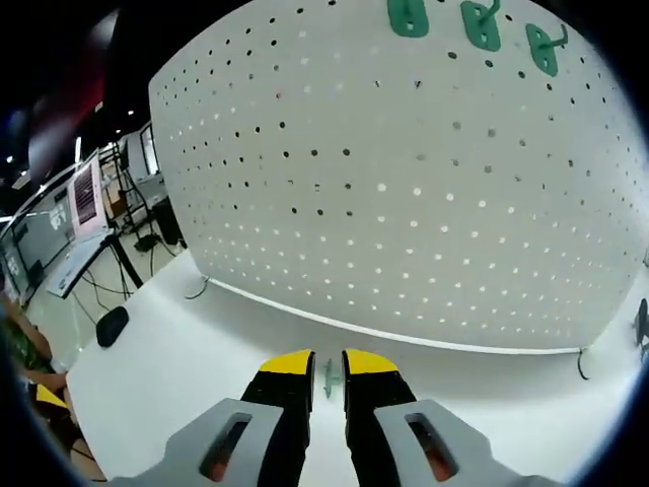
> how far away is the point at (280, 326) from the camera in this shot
0.267m
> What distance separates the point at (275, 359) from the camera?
0.088m
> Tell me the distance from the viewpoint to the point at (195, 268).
0.387m
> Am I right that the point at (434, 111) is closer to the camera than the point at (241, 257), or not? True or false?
True
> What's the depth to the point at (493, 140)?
0.095m
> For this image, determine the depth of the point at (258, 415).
0.049m
